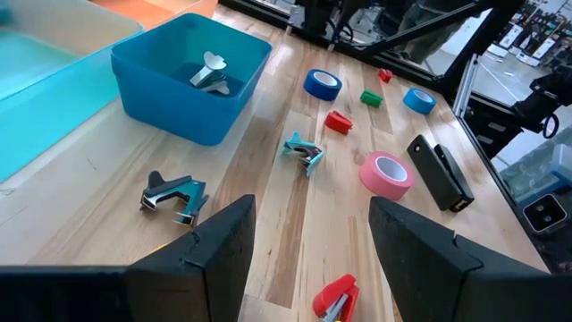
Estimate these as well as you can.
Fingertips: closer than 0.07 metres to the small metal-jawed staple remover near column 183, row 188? No
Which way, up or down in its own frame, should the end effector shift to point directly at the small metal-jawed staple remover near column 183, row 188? Down
